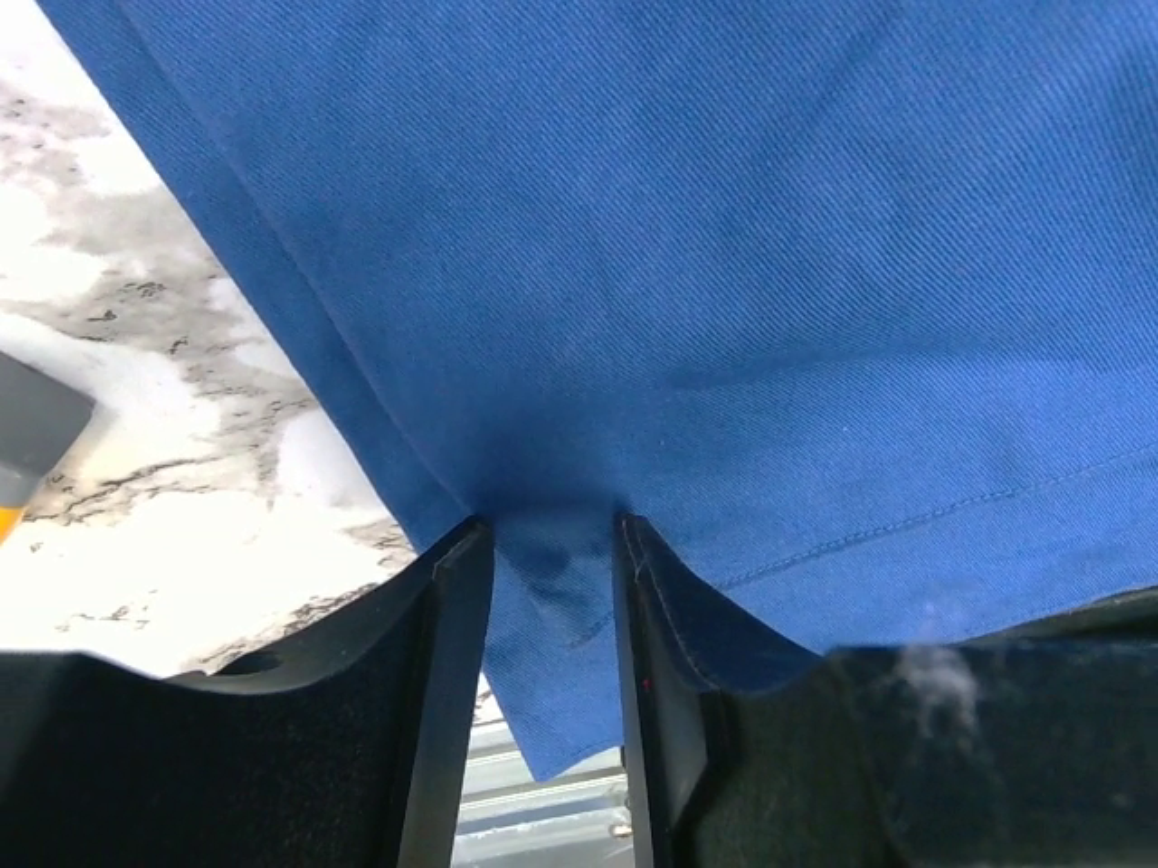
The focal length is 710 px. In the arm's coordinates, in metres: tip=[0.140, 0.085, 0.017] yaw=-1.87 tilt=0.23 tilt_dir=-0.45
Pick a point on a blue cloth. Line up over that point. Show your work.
Blue cloth: pixel (782, 279)
Where the gripper would land: (551, 527)
Error right in the picture ≈ 0.037 m
Error up in the picture ≈ 0.060 m
Picture right, in the arm's axes = (cos(yaw), sin(yaw)) = (cos(-1.87), sin(-1.87)) = (-0.295, -0.956)
Picture up, in the arm's axes = (-sin(yaw), cos(yaw)) = (0.956, -0.295)
Move = error right × picture right + error up × picture up = 0.037 × (-0.295, -0.956) + 0.060 × (0.956, -0.295) = (0.046, -0.053) m
New position = tip + move = (0.140, 0.085) + (0.046, -0.053) = (0.186, 0.032) m
Length of the move = √(0.046² + (-0.053)²) = 0.070 m
Already lined up (within 0.02 m)? 0.070 ≥ 0.02, so no
